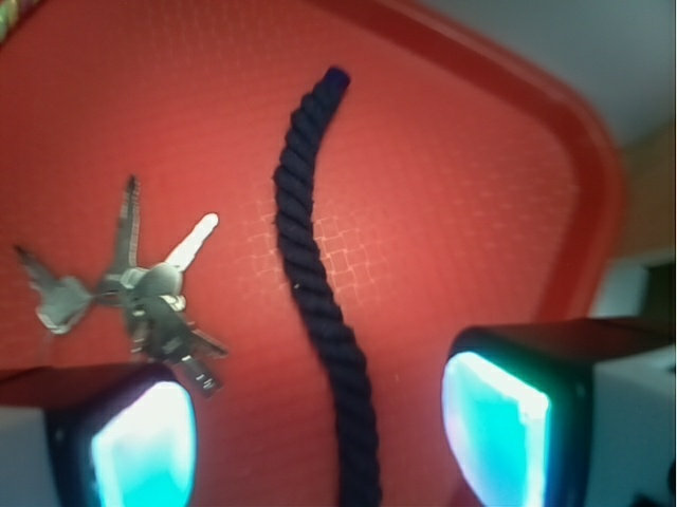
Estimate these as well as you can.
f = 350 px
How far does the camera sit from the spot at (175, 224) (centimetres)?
16.5 cm.
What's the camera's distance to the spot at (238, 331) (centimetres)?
15.8 cm.
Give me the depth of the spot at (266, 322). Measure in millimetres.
160 mm.
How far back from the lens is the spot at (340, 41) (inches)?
7.5 in.
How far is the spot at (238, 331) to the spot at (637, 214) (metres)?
0.208 m.
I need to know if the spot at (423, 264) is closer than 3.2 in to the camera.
Nope.
